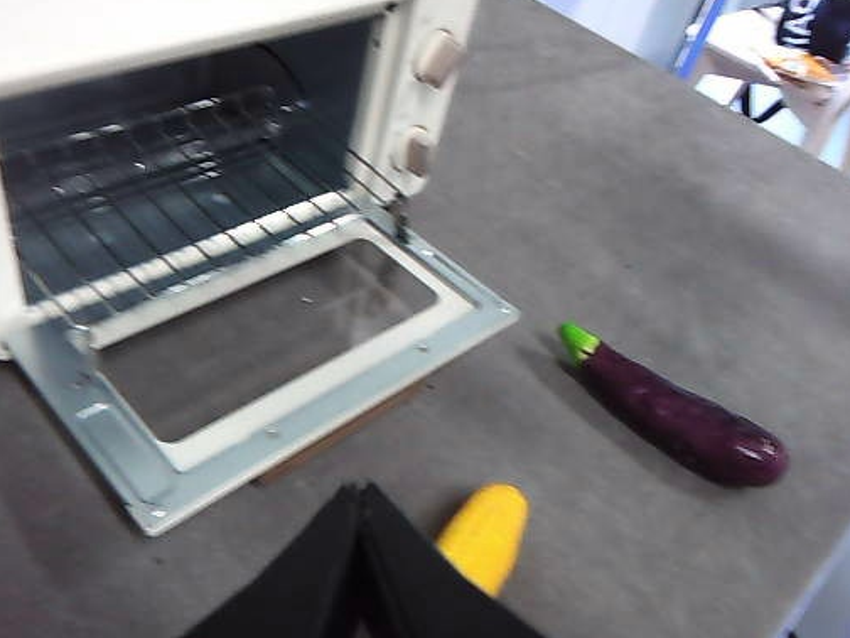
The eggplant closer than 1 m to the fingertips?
yes
